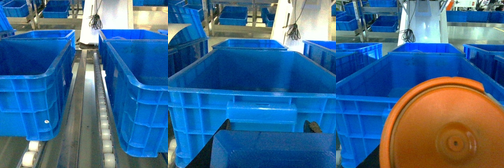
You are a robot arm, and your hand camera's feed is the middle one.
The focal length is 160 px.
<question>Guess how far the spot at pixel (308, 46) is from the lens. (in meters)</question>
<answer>0.946 meters</answer>
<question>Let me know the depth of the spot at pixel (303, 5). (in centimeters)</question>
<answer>123.8 centimeters</answer>
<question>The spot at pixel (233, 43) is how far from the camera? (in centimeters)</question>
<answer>103.9 centimeters</answer>
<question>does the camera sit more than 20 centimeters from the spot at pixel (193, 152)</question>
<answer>yep</answer>
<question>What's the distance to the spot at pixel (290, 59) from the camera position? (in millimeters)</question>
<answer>623 millimeters</answer>
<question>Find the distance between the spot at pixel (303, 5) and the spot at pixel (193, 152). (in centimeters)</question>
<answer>128.8 centimeters</answer>
